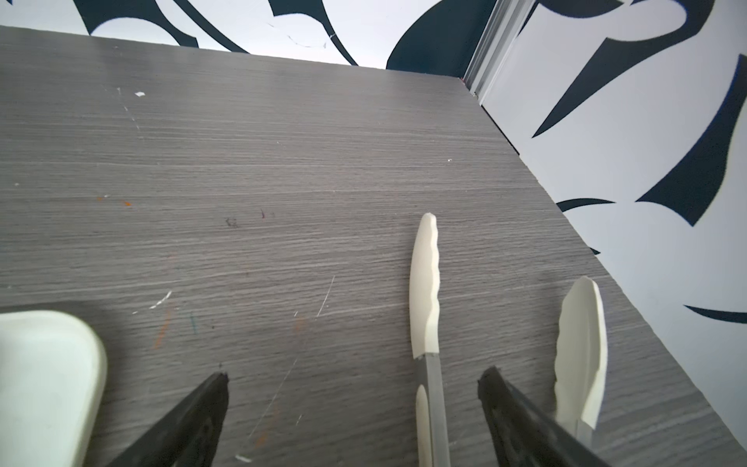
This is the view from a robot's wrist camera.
Prompt: how much do we shift the wrist sideways to center the fingers on the white tray at x=49, y=364
(A) 14 centimeters right (B) 14 centimeters left
Response: (B) 14 centimeters left

Prompt: Given the gripper's current pointing direction, how far ahead of the fingertips is the white tray at x=49, y=364? Round it.
Response: 2 centimeters

